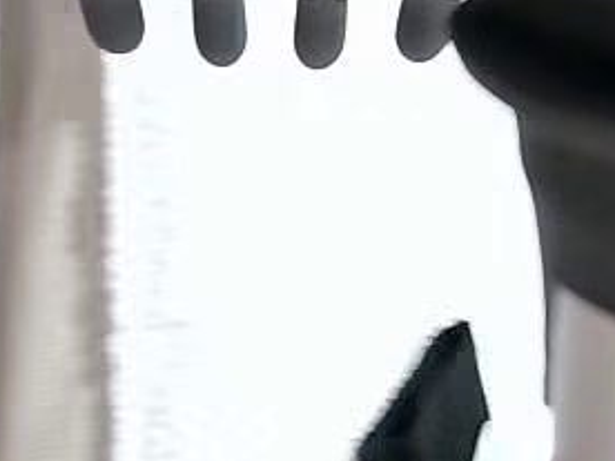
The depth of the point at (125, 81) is 0.423 m.
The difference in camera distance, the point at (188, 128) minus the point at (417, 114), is -0.070 m.
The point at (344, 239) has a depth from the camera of 0.396 m.
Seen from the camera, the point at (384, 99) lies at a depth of 0.446 m.
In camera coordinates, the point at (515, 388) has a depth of 0.447 m.
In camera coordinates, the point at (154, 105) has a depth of 0.405 m.
